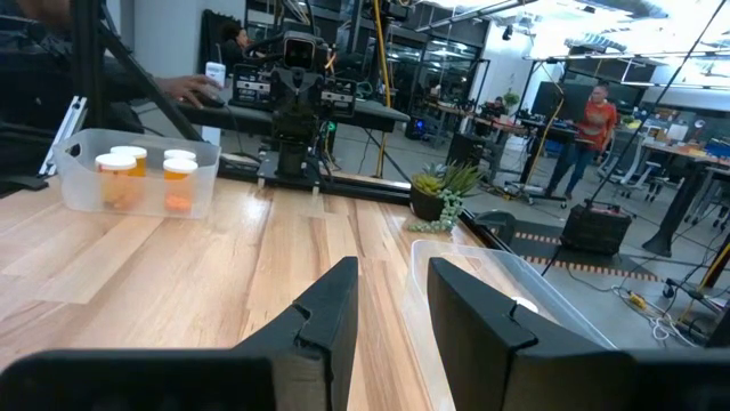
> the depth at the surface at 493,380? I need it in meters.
~0.07 m.
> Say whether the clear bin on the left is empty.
no
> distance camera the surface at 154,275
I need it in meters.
~0.37 m.
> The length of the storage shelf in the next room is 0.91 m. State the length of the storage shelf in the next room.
0.91 m
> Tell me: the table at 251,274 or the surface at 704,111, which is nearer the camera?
The table at 251,274.
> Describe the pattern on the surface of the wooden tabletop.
wood-grain planks in varied tones
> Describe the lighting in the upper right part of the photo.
It is very bright, with the ceiling area looking washed out.
